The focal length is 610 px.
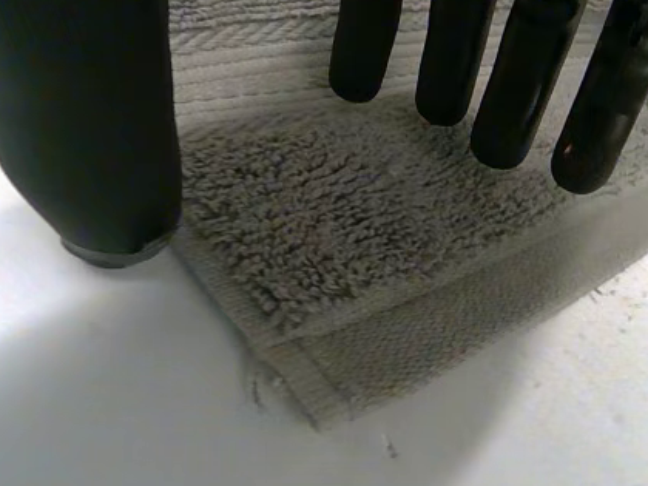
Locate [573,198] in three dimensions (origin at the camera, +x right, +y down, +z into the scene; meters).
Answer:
(0.072, -0.013, 0.170)

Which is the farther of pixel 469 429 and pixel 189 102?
pixel 189 102

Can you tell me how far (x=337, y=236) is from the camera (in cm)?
13.1

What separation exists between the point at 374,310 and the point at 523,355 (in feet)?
0.11

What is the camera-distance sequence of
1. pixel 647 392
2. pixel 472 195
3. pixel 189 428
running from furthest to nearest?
pixel 472 195 → pixel 647 392 → pixel 189 428

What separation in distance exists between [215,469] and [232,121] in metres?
0.08

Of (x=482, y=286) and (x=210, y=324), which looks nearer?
(x=210, y=324)

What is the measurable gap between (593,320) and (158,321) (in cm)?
9.6

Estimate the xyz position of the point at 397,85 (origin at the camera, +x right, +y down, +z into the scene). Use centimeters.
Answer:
(2.2, -4.8, 18.2)

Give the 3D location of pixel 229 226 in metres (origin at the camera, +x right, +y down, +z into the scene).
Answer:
(-0.019, -0.004, 0.125)

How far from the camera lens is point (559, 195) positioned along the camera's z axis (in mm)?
170

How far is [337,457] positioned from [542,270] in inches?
2.91

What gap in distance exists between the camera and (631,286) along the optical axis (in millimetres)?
152

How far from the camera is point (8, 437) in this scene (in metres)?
0.09

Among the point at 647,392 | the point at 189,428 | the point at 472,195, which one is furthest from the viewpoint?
the point at 472,195

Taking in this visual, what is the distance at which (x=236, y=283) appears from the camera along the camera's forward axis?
0.12 meters

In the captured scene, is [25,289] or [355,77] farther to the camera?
[355,77]

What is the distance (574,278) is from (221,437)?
9.4 cm

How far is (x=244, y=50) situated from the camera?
168 mm

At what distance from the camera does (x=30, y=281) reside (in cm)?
10.5

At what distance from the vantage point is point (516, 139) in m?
0.15

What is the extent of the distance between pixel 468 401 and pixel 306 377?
1.20 inches

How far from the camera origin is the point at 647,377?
130 millimetres
